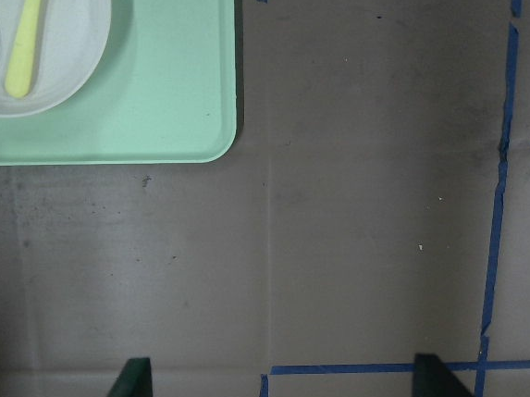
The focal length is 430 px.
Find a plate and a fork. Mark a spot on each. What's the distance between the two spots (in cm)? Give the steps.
Plate: at (62, 64), depth ≈ 39.8 cm
Fork: at (25, 45), depth ≈ 38.8 cm
Difference in the image plane ≈ 3.2 cm
Depth difference = 39.8 - 38.8 = 1.0 cm
Distance = √(difference in the image plane² + depth difference²) = √(3.2² + 1.0²) = 3.4 cm
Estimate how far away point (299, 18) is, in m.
0.396
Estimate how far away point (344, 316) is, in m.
0.455
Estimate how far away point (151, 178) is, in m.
0.422
